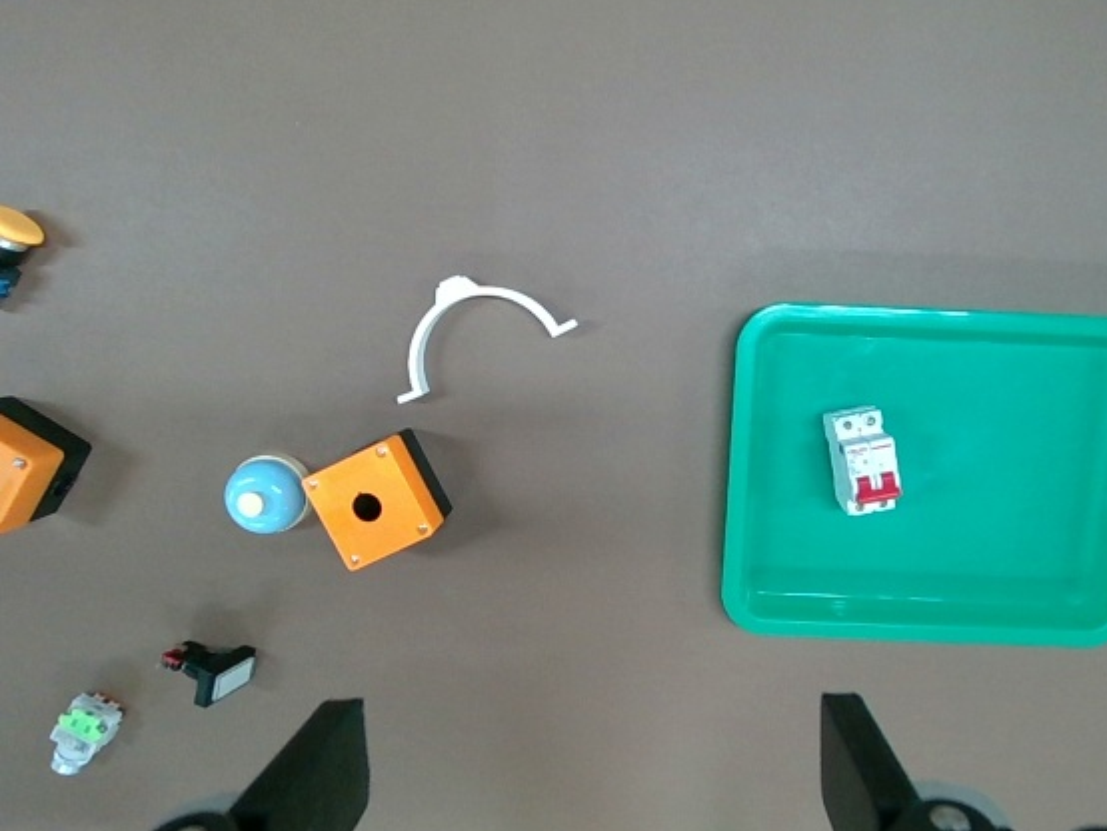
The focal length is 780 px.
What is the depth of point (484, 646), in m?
0.654
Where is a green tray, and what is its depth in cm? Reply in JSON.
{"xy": [798, 596], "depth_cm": 63.6}
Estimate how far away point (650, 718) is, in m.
0.664
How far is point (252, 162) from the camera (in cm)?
58.7
